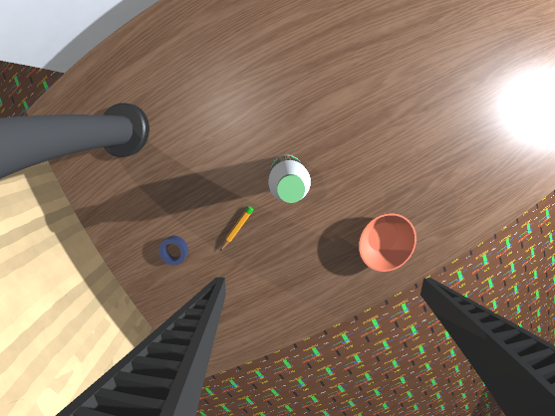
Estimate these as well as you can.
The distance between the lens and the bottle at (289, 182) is 34 centimeters.
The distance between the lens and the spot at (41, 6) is 39 centimeters.
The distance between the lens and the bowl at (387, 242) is 52 centimeters.
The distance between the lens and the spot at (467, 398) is 163 centimeters.
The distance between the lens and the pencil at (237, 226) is 51 centimeters.
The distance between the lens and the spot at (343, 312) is 56 centimeters.
